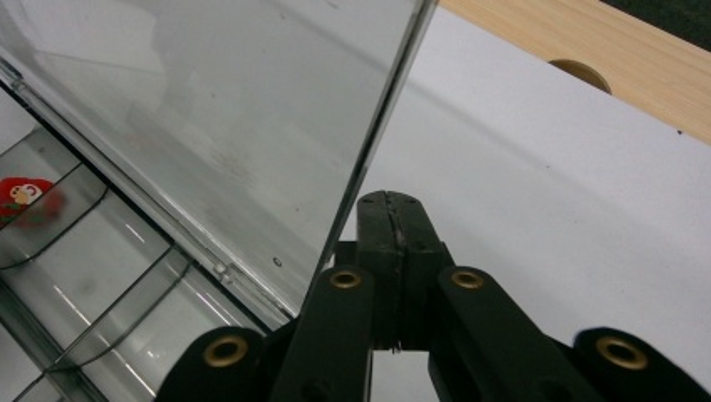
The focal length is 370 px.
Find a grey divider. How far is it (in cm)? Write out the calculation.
Location: (41, 223)
Edges: (32, 203), (59, 235)
Size in the image = sqrt((59 - 32)**2 + (235 - 203)**2) = 42 px
True size ~ 1.9 cm
Depth = focal length * true size / size in the image = 370 * 1.9 / 42 = 16.7 cm
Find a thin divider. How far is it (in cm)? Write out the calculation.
Location: (126, 312)
Edges: (111, 306), (133, 329)
Size in the image = sqrt((133 - 111)**2 + (329 - 306)**2) = 32 px
True size ~ 1.4 cm
Depth = focal length * true size / size in the image = 370 * 1.4 / 32 = 16.2 cm
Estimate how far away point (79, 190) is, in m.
0.18
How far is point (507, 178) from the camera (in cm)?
17.9
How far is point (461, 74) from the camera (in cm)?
20.3
